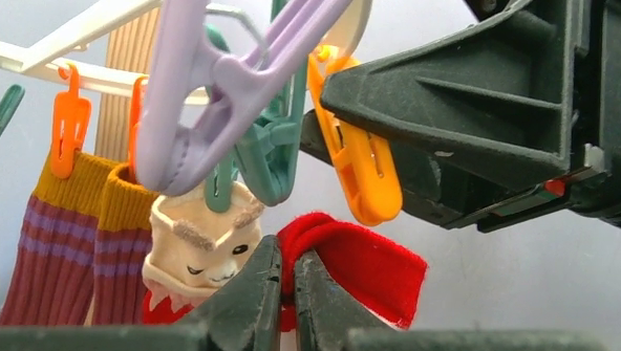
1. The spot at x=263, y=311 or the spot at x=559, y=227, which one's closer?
the spot at x=263, y=311
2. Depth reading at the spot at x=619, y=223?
~210 mm
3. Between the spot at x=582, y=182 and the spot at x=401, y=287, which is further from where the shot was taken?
the spot at x=582, y=182
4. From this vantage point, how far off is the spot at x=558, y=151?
~147 mm
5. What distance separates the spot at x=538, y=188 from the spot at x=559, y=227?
~491 mm
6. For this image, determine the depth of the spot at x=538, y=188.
~160 mm
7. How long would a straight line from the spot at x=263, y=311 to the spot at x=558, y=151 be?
~113 mm
